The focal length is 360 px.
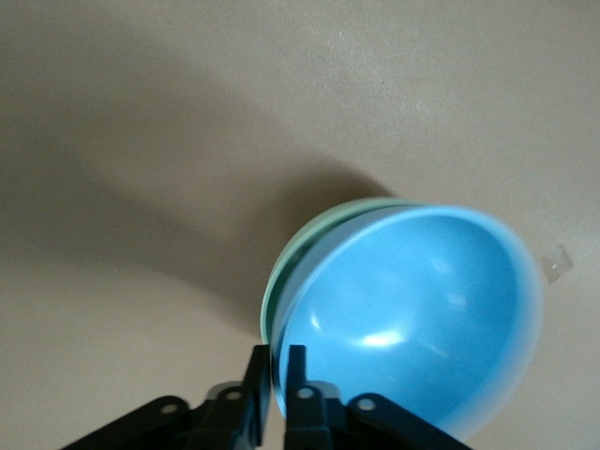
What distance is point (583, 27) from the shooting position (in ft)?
0.694

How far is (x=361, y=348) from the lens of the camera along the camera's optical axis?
20.4 centimetres

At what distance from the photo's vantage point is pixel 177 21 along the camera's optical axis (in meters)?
0.181

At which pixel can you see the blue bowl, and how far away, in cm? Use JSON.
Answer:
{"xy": [412, 323], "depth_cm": 20.5}

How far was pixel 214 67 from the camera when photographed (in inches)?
7.53

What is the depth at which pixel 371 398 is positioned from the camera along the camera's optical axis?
4.37 inches

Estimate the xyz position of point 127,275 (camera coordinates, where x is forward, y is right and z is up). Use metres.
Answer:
(0.231, -0.112, -0.029)

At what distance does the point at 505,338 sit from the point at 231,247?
165 millimetres

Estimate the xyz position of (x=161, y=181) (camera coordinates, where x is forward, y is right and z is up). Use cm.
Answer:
(21.1, -8.2, 2.8)

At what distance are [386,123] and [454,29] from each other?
2.42 inches

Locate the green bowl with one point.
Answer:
(281, 287)

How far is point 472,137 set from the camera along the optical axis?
228 mm

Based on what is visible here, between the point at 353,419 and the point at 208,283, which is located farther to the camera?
the point at 208,283

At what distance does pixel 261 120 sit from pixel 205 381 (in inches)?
7.73

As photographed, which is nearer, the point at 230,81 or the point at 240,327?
the point at 230,81

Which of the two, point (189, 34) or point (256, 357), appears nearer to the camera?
point (256, 357)

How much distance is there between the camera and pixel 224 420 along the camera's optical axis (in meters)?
0.103

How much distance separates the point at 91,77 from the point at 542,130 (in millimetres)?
268

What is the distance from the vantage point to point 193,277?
0.238 meters
